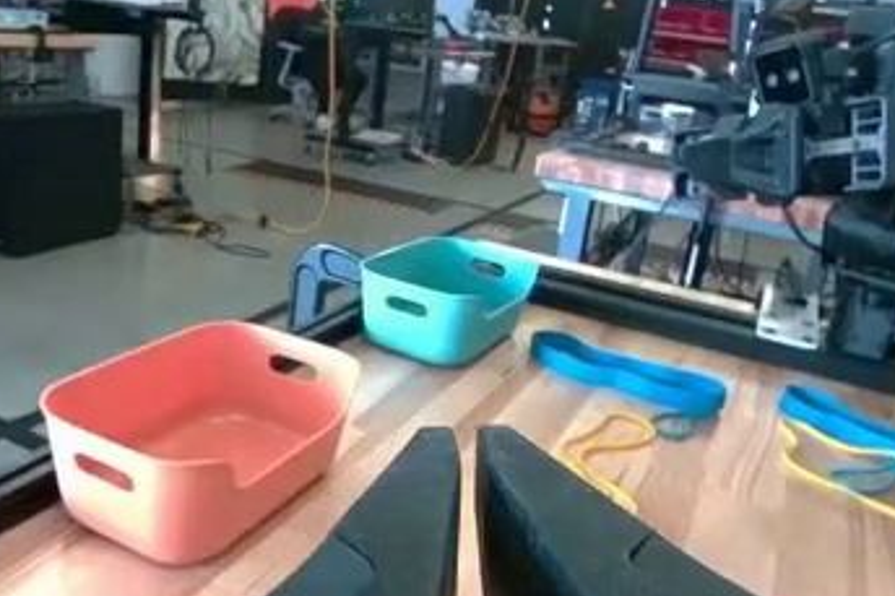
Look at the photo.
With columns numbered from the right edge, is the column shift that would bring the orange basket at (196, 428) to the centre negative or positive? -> Negative.
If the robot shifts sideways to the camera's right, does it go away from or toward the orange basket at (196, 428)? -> Away from.
